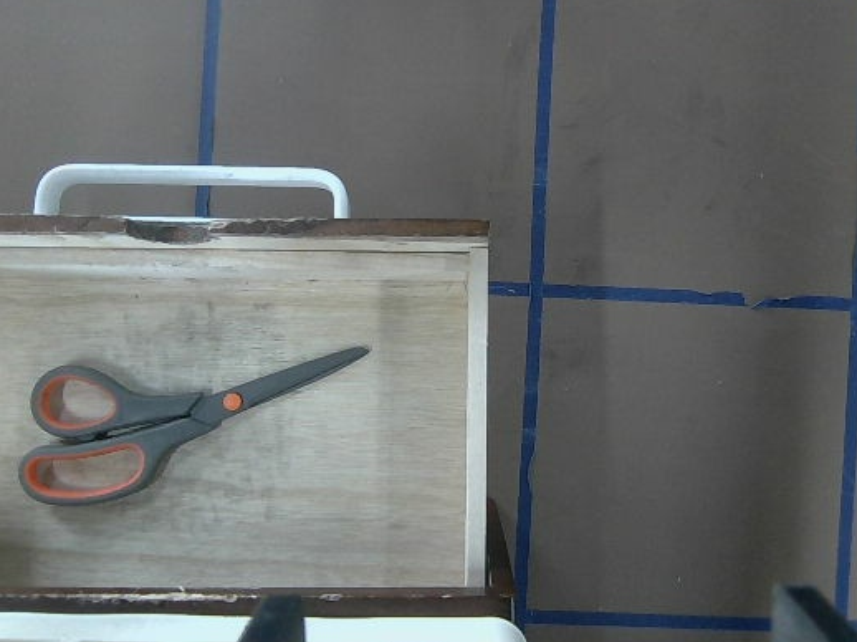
Operator: How far left/right must the TCP travel to sit in line with the white bar handle in cm? Leave out the unit. Use signs: + is right.
Robot: -23.7
Operator: The white bar handle: still ahead of the fingertips after they advance 17 centimetres in the direction they face? (yes/no)
Robot: yes
Operator: camera image wise should i go up or down to be aiming at the white bar handle
Robot: up
